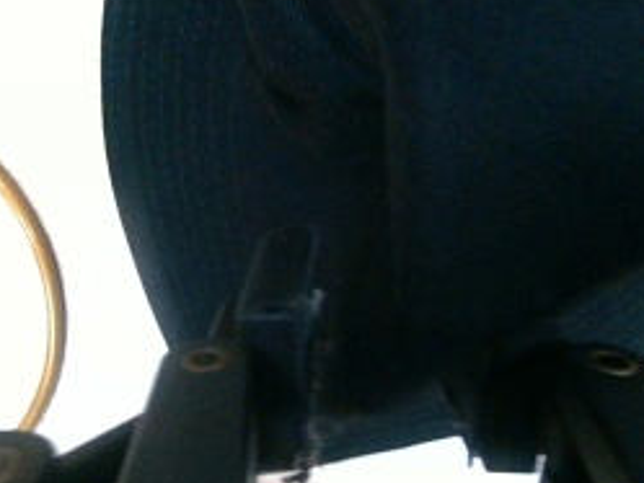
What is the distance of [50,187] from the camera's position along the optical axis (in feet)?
0.668

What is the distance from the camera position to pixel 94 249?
0.678 ft

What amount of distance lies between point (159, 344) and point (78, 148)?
78 mm

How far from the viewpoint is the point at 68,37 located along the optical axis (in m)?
0.196

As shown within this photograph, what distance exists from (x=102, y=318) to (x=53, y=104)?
0.080 meters

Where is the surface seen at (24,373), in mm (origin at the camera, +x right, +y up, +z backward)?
(-115, -51, -214)

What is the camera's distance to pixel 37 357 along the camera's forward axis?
0.213 meters

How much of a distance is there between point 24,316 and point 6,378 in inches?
1.05

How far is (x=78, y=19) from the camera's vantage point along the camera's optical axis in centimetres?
19.5

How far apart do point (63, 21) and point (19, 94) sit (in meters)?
0.030

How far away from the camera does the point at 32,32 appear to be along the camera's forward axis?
0.643 ft

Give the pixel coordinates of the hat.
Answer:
(547, 133)

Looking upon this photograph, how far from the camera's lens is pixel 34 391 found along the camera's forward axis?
21.5 centimetres

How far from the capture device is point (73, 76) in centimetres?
19.8

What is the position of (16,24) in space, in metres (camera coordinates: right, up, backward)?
(-0.107, 0.076, -0.196)
